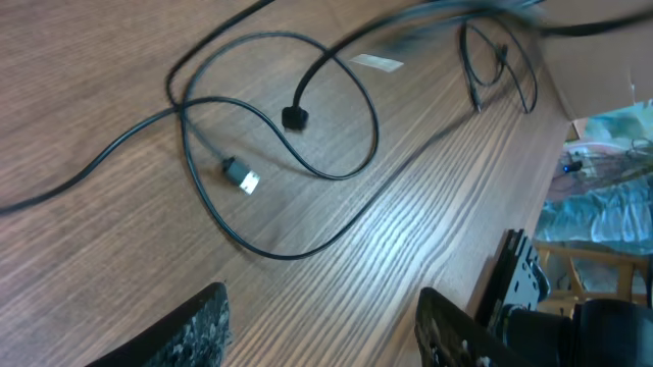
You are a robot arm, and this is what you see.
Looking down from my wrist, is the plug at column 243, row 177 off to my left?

yes

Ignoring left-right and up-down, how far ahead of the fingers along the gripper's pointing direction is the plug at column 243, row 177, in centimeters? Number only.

14.8

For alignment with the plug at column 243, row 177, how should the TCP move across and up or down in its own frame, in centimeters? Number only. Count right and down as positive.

-6.1, 3.0

